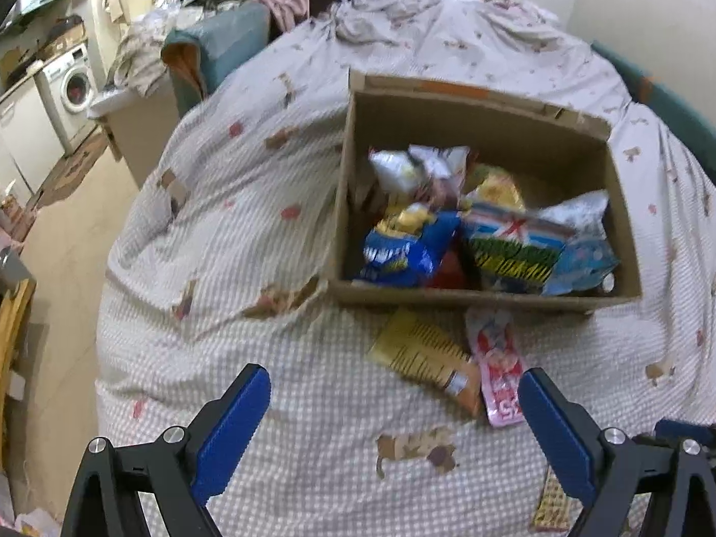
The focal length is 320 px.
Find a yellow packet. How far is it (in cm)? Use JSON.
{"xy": [427, 357], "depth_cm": 25.2}
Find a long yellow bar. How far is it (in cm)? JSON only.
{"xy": [550, 505], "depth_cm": 19.1}
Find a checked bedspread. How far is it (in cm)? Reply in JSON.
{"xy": [315, 464], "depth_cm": 20.3}
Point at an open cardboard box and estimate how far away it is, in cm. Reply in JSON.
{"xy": [621, 219], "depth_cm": 25.6}
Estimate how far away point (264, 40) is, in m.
0.564
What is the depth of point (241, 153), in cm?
36.4
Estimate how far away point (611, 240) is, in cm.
27.2
